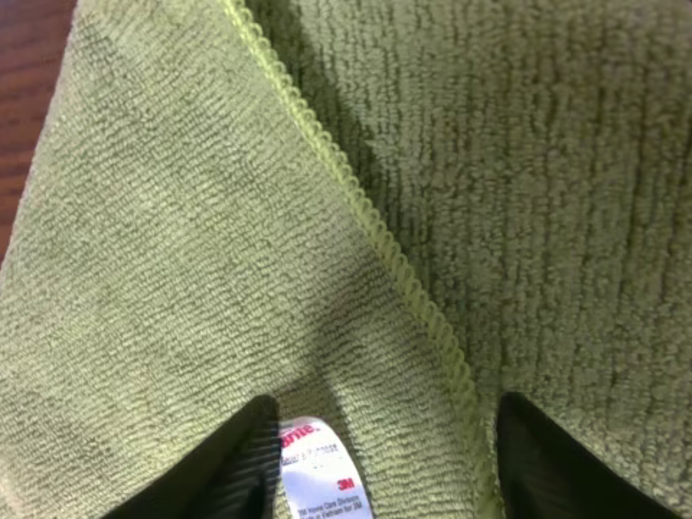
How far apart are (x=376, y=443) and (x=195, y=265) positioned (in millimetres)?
61

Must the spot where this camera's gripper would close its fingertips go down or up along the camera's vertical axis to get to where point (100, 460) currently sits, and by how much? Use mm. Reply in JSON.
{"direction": "down", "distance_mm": 25}

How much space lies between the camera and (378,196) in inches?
3.97

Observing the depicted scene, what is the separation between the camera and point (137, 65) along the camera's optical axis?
0.379 feet

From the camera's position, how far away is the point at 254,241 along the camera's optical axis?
11.2 centimetres

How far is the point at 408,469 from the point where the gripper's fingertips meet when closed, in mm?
17

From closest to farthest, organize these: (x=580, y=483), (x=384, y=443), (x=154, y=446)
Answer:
(x=580, y=483) < (x=384, y=443) < (x=154, y=446)

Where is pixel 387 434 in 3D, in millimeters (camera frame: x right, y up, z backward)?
(10, -40, -105)

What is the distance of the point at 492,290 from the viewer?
3.74 inches

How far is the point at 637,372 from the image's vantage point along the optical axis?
87 mm

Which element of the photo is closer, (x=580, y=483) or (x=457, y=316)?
(x=580, y=483)

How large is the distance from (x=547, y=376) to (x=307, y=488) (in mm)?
62

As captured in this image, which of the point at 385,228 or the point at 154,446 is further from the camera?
the point at 154,446

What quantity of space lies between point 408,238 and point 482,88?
0.109 ft

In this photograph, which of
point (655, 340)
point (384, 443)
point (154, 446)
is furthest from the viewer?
point (154, 446)

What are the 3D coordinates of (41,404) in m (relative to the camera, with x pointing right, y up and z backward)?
(-0.093, -0.044, -0.150)

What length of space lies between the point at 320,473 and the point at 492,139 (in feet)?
0.278

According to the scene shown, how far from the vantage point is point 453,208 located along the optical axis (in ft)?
0.313

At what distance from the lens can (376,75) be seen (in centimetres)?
9.7

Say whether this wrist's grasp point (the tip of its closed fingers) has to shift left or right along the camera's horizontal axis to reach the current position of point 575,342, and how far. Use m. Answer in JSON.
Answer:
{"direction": "right", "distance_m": 0.039}

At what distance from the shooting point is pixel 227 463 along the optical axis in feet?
0.235

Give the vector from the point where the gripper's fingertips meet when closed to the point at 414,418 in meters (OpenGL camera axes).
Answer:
(0.008, -0.001, -0.008)

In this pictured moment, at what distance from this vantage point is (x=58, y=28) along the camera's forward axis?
128 millimetres

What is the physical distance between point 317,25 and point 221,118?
3.0 cm

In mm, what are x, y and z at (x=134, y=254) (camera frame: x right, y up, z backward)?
(-54, 1, -125)

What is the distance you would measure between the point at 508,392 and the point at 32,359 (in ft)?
0.458
